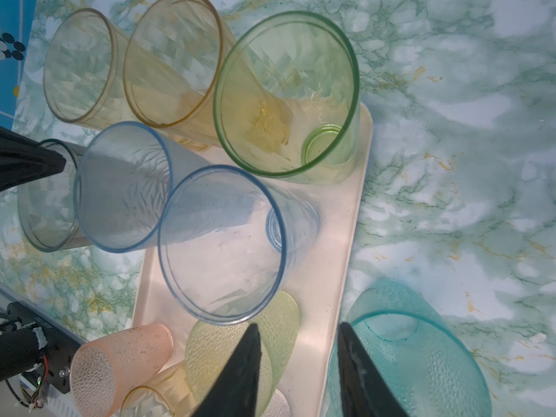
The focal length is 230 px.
<question>For the longest reach from an image edge to the pale blue tumbler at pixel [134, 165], should the arm enter from the right or left edge?</question>
<answer>right</answer>
<question>If the gripper slid straight sideways into the pale blue tumbler, which side of the pale blue tumbler, as the camera sees it, would not take the hit, right or left?</question>
<answer>left</answer>
